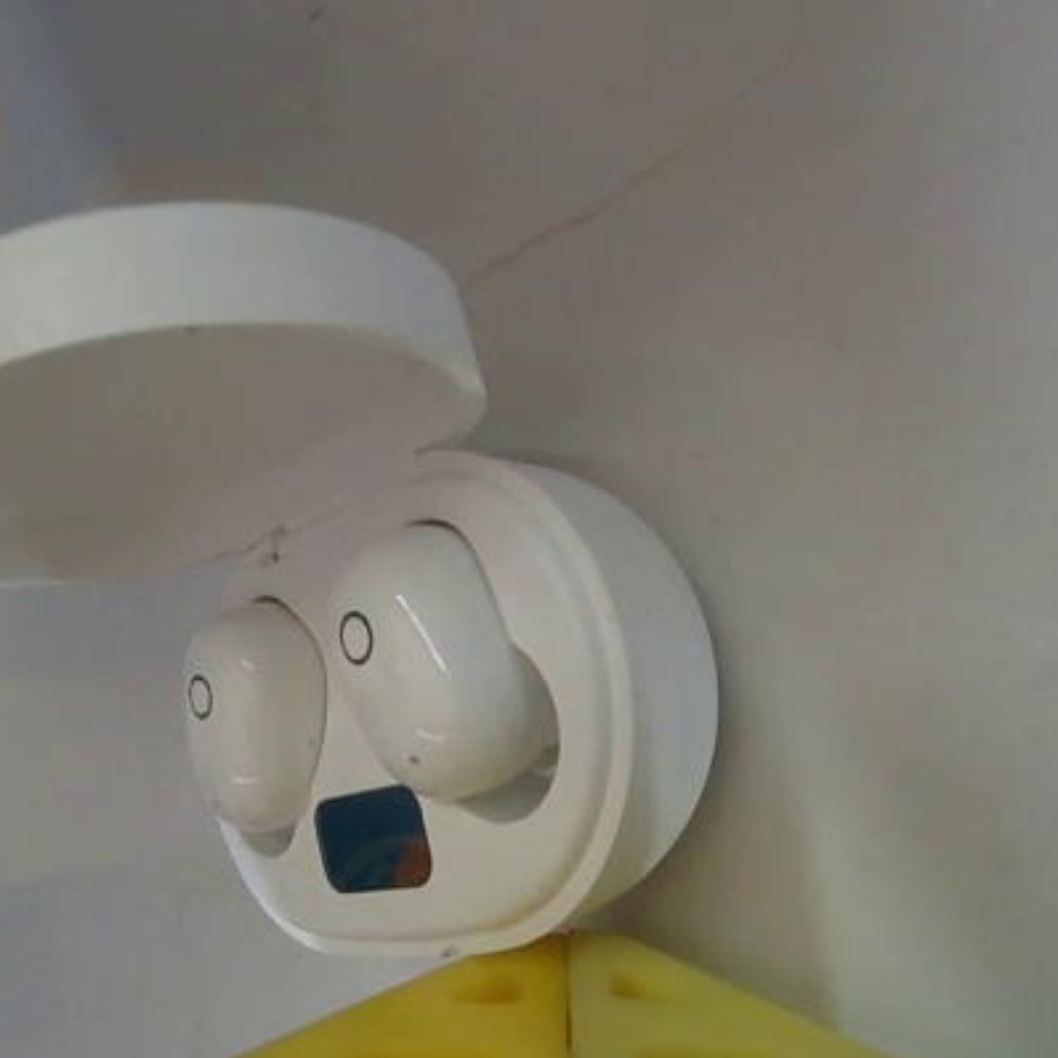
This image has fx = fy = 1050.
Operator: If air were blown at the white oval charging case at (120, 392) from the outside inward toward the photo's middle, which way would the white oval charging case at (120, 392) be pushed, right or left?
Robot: right
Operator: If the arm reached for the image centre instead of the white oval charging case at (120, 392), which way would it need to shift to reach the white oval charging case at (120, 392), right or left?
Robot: left
